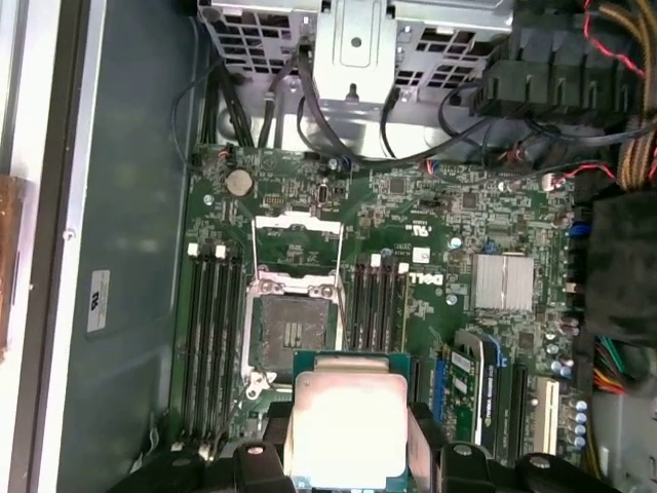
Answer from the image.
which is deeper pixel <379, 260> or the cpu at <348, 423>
Pixel <379, 260>.
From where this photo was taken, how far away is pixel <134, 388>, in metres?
0.258 metres.
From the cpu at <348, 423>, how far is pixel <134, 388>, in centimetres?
17.5 centimetres.
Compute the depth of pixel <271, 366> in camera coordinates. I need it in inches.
12.2 inches.
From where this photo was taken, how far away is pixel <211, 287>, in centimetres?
31.1 centimetres.
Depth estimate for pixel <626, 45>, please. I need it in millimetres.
243 millimetres.
